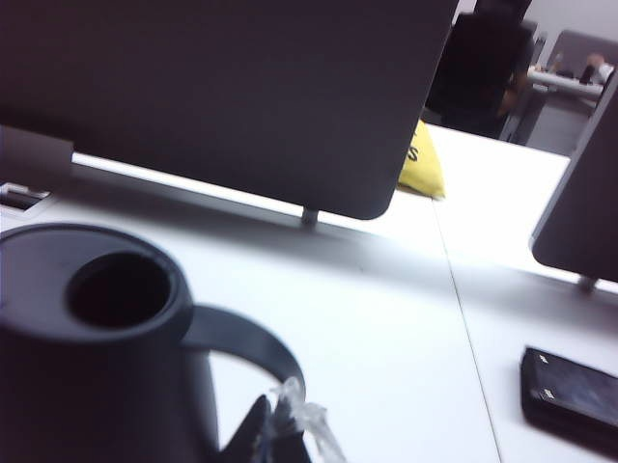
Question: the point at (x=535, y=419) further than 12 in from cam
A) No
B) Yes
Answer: B)

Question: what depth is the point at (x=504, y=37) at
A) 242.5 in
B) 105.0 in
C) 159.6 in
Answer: B)

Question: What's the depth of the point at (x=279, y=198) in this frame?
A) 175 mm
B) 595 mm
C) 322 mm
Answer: B)

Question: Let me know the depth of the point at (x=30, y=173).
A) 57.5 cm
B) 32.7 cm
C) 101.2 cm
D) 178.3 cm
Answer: A)

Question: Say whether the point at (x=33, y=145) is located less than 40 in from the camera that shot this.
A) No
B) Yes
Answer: B)

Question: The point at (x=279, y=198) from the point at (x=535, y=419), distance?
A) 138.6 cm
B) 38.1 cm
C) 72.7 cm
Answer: B)

